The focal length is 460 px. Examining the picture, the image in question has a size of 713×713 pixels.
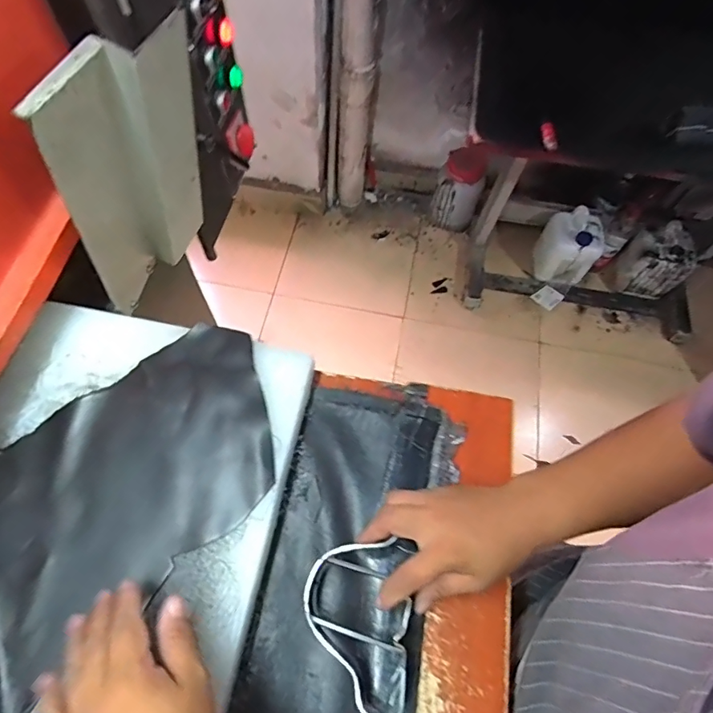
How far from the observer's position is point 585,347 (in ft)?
5.368

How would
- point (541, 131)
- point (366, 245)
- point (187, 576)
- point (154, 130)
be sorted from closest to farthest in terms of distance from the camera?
point (187, 576) < point (154, 130) < point (541, 131) < point (366, 245)

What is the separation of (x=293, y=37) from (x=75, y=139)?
44.21 inches

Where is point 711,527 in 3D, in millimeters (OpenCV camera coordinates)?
(172, 83, 229)

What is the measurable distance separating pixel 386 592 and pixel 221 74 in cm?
69.3

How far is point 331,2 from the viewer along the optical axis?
1.250m

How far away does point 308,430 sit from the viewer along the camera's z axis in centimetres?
47.7

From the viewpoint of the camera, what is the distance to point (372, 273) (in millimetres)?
1768

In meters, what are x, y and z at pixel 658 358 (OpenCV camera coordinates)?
(1.006, 0.006, 1.577)

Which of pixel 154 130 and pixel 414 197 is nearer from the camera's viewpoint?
pixel 154 130

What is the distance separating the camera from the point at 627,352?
160.6 cm

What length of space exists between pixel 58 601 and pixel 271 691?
0.624 ft

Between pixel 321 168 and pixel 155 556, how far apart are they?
1593 millimetres

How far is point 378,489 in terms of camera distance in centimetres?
43.7

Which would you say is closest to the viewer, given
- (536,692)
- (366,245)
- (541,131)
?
(536,692)

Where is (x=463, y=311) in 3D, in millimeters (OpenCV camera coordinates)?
(401, -168, 1741)

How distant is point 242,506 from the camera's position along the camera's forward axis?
40.6cm

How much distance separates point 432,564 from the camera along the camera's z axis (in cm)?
35.5

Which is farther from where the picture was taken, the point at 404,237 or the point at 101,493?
the point at 404,237

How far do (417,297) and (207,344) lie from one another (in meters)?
1.348

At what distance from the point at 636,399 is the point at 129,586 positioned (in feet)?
5.458

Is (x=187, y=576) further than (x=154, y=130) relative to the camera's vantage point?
No

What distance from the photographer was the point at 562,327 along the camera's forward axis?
1669mm
